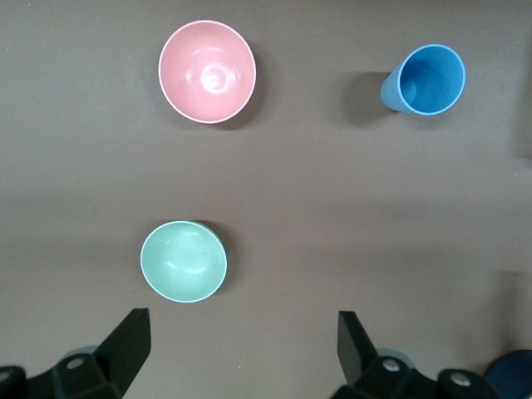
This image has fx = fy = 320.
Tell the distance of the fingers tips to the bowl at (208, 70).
16.4 inches.
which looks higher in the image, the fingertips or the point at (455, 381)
The fingertips.
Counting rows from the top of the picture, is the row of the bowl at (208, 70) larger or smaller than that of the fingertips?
Smaller.
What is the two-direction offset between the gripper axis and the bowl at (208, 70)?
3.0 inches to the left, 8.6 inches up.
